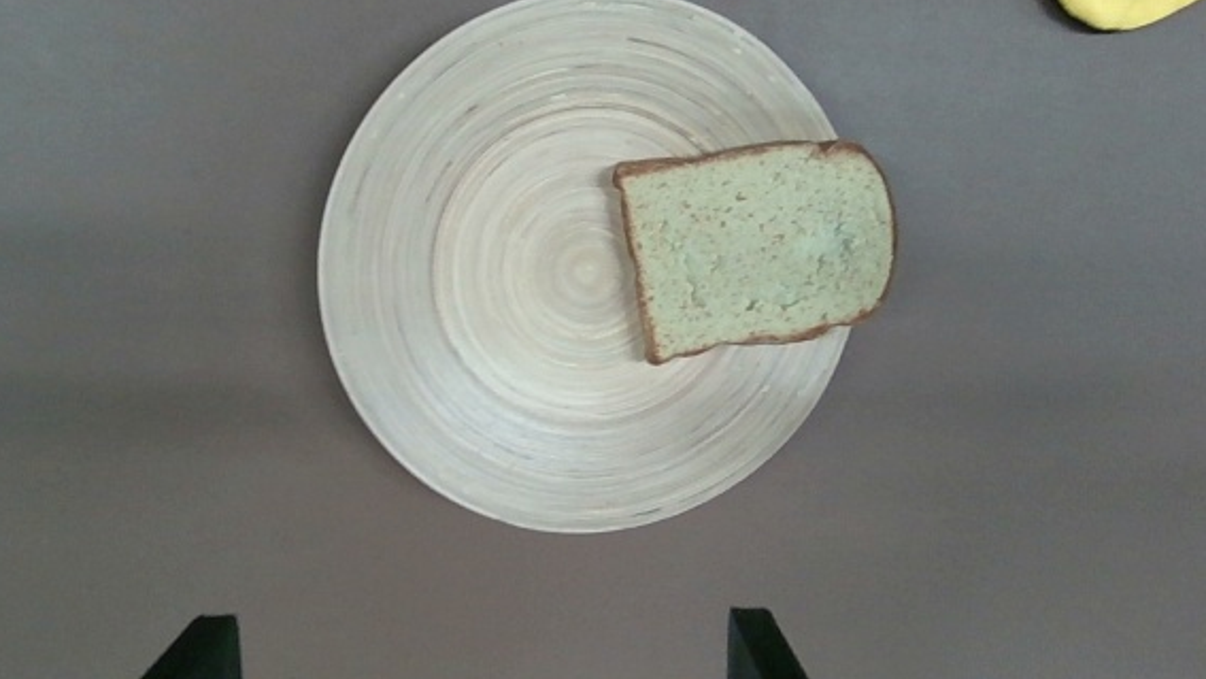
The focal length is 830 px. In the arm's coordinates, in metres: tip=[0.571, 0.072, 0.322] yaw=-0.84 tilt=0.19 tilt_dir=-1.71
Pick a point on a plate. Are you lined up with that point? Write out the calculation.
Plate: pixel (479, 316)
Going straight down, the gripper lands at: (454, 300)
Offset right in the picture ≈ 0.015 m
Offset up in the picture ≈ -0.011 m
Picture right, in the arm's axes = (cos(yaw), sin(yaw)) = (cos(-0.84), sin(-0.84)) = (0.667, -0.745)
Picture up, in the arm's axes = (-sin(yaw), cos(yaw)) = (0.745, 0.667)
Move = offset right × picture right + offset up × picture up = 0.015 × (0.667, -0.745) + (-0.011) × (0.745, 0.667) = (0.002, -0.019) m
Goal = tip + move = (0.571, 0.072) + (0.002, -0.019) = (0.573, 0.053) m
Distance to move = √(0.002² + (-0.019)²) = 0.019 m
Lined up (within 0.02 m)? 0.019 < 0.02, so yes
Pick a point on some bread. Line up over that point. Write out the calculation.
Bread: pixel (758, 243)
Going straight down, the gripper lands at: (454, 300)
Offset right in the picture ≈ 0.167 m
Offset up in the picture ≈ 0.030 m
Picture right, in the arm's axes = (cos(yaw), sin(yaw)) = (cos(-0.84), sin(-0.84)) = (0.667, -0.745)
Picture up, in the arm's axes = (-sin(yaw), cos(yaw)) = (0.745, 0.667)
Move = offset right × picture right + offset up × picture up = 0.167 × (0.667, -0.745) + 0.030 × (0.745, 0.667) = (0.134, -0.104) m
Goal = tip + move = (0.571, 0.072) + (0.134, -0.104) = (0.705, -0.032) m
Distance to move = √(0.134² + (-0.104)²) = 0.170 m
Lined up to begin with (within 0.02 m)? 0.170 ≥ 0.02, so no
